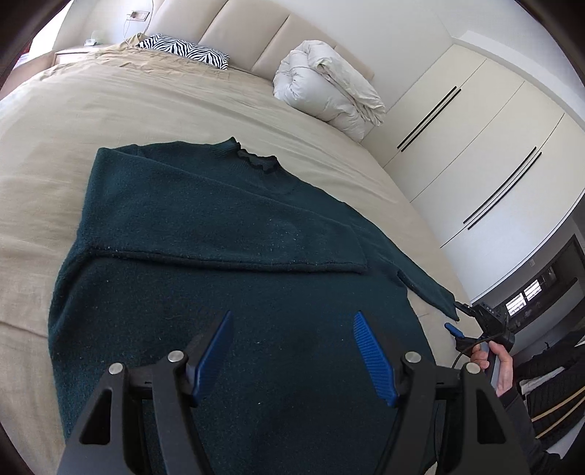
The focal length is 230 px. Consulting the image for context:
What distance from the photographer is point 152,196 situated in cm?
19.0

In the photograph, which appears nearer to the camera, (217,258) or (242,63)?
(217,258)

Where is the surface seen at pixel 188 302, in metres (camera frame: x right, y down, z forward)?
(-0.080, 0.038, 0.155)

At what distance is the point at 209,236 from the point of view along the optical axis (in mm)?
205

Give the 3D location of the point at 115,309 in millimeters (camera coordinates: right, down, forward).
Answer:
(-124, 40, 116)

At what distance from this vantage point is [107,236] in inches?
5.51

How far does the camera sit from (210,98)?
502mm

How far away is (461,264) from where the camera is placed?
1379mm

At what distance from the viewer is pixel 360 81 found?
0.98 metres

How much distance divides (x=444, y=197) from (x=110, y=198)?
2.03m

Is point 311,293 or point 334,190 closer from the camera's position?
point 311,293

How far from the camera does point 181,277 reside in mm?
164

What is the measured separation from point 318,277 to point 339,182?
0.39 meters

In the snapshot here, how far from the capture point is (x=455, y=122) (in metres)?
1.38

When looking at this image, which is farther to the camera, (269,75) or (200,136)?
(269,75)

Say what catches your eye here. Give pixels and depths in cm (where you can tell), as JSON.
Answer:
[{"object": "zebra-striped pillow", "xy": [182, 51]}, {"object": "wide bed", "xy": [44, 205]}, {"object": "padded cream headboard", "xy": [256, 40]}, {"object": "puffy white rolled duvet", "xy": [328, 91], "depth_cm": 98.0}]

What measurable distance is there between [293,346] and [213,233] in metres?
0.13

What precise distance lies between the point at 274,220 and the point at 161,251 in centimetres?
15.1
